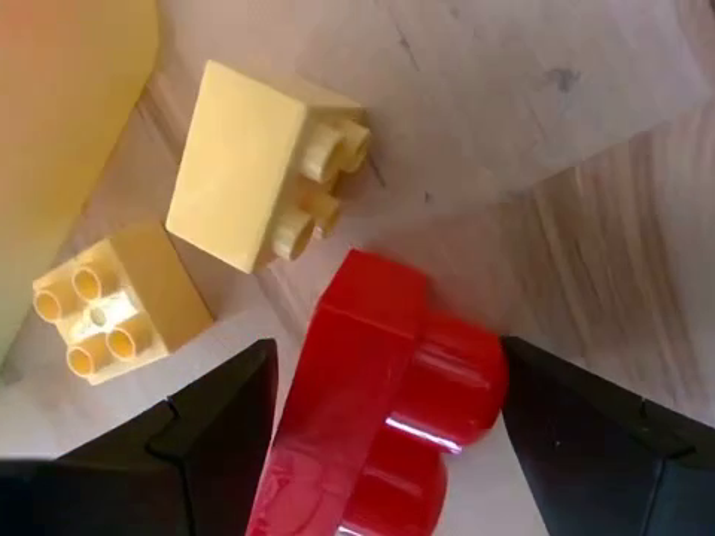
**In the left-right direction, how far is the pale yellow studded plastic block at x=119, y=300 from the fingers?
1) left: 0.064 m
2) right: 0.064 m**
1) left: 0.064 m

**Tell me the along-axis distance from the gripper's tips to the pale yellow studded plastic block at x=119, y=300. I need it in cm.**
0.9 cm

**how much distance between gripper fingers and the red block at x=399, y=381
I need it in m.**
0.022 m

